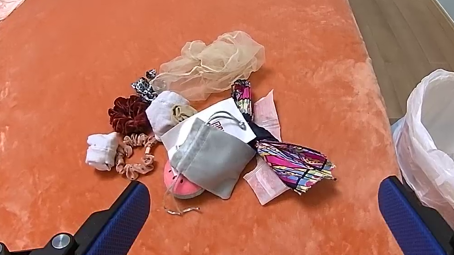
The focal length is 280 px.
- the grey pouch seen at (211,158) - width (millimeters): 80
